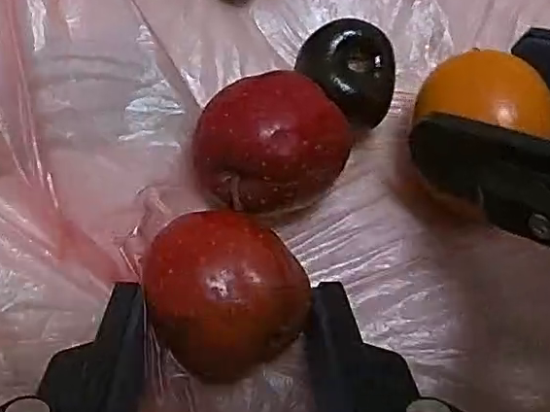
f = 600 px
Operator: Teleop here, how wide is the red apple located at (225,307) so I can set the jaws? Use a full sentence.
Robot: The width of the red apple located at (225,307) is 3.0 centimetres.
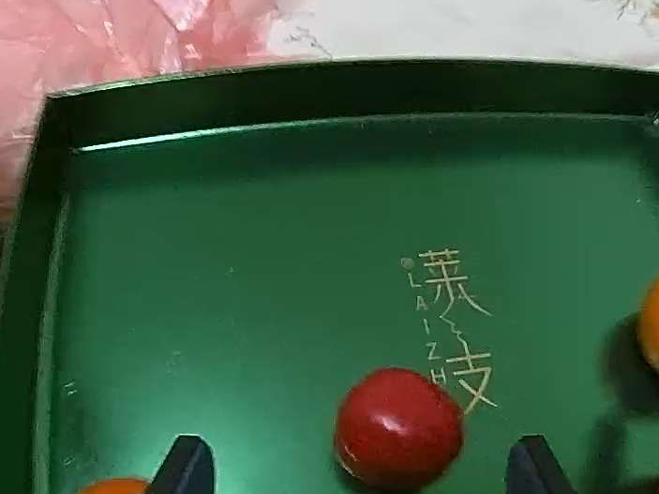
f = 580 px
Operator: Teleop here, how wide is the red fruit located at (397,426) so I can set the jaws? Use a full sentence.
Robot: The width of the red fruit located at (397,426) is 3.3 centimetres.
